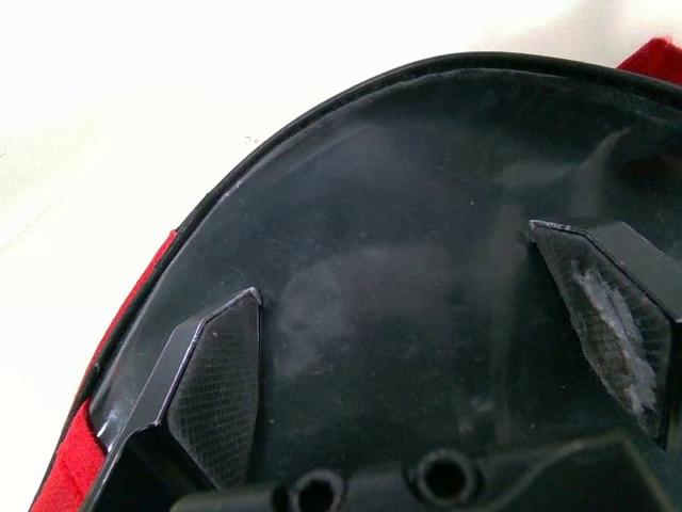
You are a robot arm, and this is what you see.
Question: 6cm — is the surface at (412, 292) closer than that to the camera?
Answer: no

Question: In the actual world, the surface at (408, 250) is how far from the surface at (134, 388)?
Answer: ~71mm

